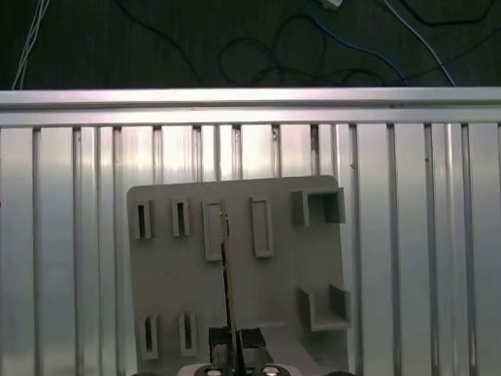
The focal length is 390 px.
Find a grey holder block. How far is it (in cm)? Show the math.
Pixel: (260, 202)
Opposite edges: (260, 197), (264, 258)
Size in the image = √((264 − 260)² + (258 − 197)²) = 61 px
Physical size ≈ 5.8 cm
Distance from the camera = focal length × physical size ÷ size in the image = 390 × 5.8 ÷ 61 = 37.1 cm
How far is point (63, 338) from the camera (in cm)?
37.7
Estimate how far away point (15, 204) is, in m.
0.38
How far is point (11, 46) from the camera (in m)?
1.24
